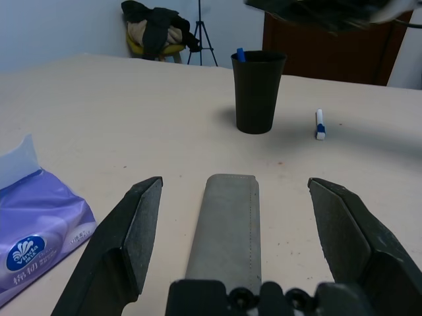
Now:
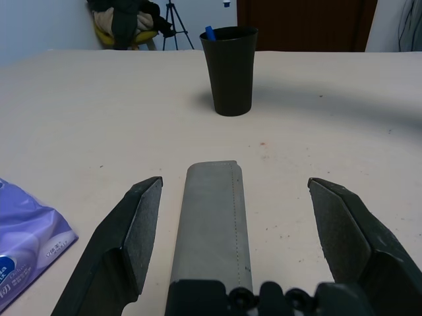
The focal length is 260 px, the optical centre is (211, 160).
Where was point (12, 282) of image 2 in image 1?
[39, 261]
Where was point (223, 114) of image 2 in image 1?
[245, 131]
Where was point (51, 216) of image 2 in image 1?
[81, 205]
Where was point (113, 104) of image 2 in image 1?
[140, 110]
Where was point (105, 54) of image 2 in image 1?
[136, 63]
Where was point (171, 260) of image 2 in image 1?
[185, 261]
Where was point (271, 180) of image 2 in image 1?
[286, 199]
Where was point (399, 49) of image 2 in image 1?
[420, 87]
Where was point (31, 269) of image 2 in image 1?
[57, 252]
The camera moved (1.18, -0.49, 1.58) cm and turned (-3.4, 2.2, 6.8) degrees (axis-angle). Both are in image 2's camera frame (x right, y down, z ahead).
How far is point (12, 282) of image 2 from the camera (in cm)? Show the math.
Match in image 1: (39, 261)
Lens distortion: small
Without the rotation = (39, 261) rotated by (3.4, -2.2, -6.8) degrees = (41, 266)
Disparity in x = 41 - 12 = 29 px
Pixels from centre = 41 - 211 = -170 px
Depth = (focal length * move right - pixels from centre * move ahead) / disparity = (260 * 1.18 - (-170) * 1.58) / 29 = (306.8 - (-268.6)) / 29 = 575.4 / 29 = 19.8 cm
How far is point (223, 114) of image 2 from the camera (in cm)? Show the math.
Match in image 1: (245, 131)
Lens distortion: small
Without the rotation = (245, 131) rotated by (3.4, -2.2, -6.8) degrees = (231, 112)
Disparity in x = 231 - 223 = 8 px, too small to triangulate
Depth by eye ≈ 39.7 cm
